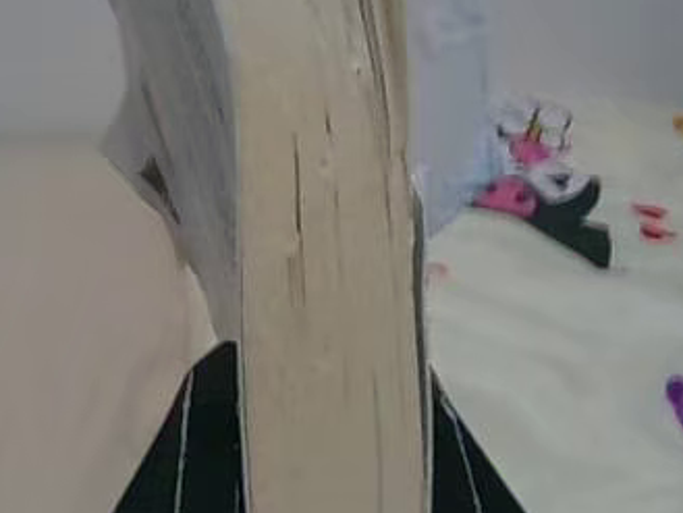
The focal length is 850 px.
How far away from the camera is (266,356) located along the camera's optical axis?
7.4cm

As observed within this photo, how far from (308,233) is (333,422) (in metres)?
0.018

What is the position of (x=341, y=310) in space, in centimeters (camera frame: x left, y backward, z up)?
(0.0, -7.6, -0.5)

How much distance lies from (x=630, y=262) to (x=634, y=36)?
410 millimetres

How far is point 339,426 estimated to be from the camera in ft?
0.238

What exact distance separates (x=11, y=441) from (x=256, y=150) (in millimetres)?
425

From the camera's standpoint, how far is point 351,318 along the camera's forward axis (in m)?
0.076

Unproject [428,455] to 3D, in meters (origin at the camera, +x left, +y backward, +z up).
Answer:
(-0.007, -0.073, -0.017)

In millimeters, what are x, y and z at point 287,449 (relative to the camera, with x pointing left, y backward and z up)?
(5, -71, -16)

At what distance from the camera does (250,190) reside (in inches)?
3.20

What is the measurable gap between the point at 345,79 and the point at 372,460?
38 millimetres

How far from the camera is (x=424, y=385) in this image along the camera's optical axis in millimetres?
75

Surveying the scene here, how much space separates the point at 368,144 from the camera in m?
0.084

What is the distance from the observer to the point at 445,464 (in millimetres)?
75

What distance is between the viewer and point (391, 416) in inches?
2.89

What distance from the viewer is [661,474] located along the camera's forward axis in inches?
15.15
